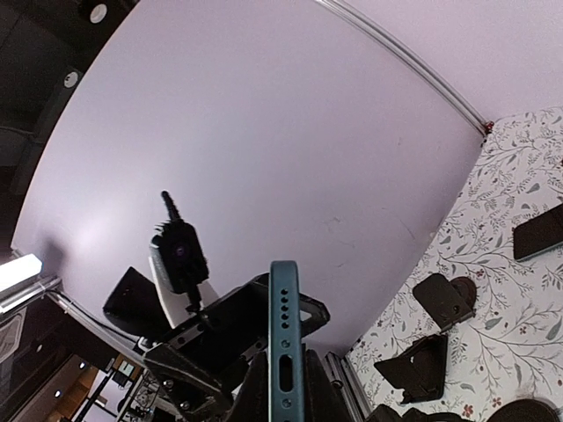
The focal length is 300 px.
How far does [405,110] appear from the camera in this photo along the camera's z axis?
66.9 cm

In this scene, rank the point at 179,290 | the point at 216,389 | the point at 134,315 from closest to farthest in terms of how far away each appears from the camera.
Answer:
the point at 216,389 → the point at 179,290 → the point at 134,315

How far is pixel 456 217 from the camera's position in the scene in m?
0.587

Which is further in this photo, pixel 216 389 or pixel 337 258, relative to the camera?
pixel 337 258

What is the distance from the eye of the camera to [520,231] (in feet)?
1.266

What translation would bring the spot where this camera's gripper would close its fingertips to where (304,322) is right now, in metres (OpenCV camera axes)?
(0.016, 0.035, 0.127)

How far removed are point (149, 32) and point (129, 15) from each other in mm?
88

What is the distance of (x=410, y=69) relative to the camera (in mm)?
657

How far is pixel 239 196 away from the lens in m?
0.665

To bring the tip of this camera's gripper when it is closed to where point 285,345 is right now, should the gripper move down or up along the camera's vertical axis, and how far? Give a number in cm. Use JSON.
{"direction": "up", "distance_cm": 1.8}

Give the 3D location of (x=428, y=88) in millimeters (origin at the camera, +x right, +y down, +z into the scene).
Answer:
(376, -310, 666)

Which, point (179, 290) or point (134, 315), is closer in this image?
point (179, 290)

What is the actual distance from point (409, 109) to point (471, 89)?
0.568 feet

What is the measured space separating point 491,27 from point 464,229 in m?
0.410

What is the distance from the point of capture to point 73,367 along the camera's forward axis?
3751mm

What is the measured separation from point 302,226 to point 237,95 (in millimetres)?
332

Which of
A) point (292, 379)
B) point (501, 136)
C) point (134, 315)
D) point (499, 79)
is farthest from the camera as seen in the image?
point (501, 136)

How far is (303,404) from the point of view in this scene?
0.066 m

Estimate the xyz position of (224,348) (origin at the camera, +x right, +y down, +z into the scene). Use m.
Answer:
(-0.048, 0.116, 0.229)

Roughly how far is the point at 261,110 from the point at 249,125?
1.73 inches

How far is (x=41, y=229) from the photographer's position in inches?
24.98

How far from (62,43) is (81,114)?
2492 millimetres

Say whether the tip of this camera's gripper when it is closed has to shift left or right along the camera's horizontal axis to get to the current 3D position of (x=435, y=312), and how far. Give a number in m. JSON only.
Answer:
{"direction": "right", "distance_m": 0.254}

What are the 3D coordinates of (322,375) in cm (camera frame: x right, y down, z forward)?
(1.1, 4.6, 7.4)

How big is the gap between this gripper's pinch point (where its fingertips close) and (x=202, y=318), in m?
0.151

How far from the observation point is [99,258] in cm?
65.7

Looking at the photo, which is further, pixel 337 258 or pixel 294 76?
pixel 337 258
